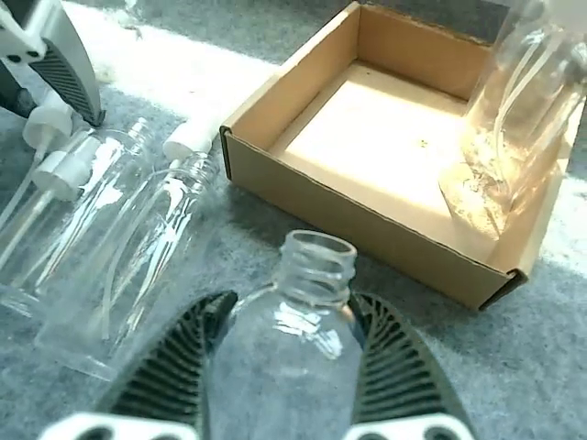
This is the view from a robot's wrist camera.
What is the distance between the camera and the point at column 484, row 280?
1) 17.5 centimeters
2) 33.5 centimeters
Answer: 1)
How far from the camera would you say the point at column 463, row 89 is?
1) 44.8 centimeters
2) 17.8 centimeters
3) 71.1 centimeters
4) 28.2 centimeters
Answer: 4)
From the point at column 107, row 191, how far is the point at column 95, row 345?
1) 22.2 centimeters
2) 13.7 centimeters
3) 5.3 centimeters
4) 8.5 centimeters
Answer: 4)
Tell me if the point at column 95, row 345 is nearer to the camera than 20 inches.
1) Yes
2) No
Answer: 1)
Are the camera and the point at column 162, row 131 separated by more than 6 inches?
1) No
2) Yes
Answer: 2)
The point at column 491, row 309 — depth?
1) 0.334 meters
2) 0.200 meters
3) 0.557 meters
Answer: 2)
